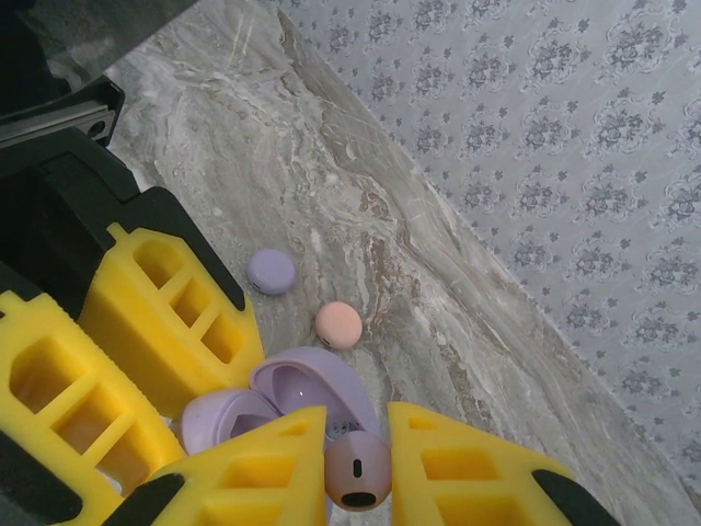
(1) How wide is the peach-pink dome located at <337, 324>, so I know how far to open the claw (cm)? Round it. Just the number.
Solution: 5
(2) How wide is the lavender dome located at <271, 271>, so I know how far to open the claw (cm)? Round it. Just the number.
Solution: 5
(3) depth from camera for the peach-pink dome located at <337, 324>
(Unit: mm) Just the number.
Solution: 431
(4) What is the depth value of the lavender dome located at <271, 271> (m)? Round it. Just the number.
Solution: 0.43
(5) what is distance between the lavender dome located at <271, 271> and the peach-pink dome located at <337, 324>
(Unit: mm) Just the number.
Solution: 86
